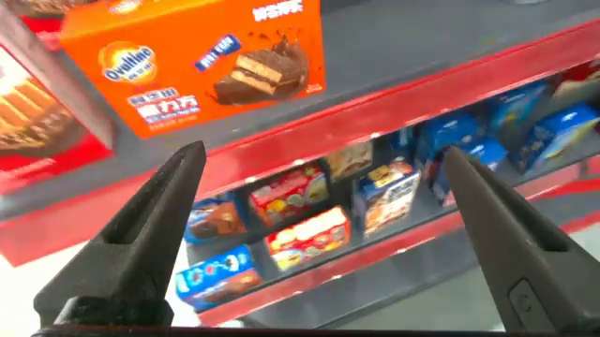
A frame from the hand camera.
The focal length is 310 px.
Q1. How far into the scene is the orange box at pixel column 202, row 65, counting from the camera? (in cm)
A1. Approximately 22.8 cm.

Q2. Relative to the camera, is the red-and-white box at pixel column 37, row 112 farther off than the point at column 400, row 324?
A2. nope

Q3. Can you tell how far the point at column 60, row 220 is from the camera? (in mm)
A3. The point at column 60, row 220 sits about 243 mm away.

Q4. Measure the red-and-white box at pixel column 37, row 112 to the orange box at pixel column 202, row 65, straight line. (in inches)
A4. Just about 4.6 in.

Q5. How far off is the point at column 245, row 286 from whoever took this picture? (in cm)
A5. About 54.8 cm from the camera.

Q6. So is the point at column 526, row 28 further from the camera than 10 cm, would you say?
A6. yep

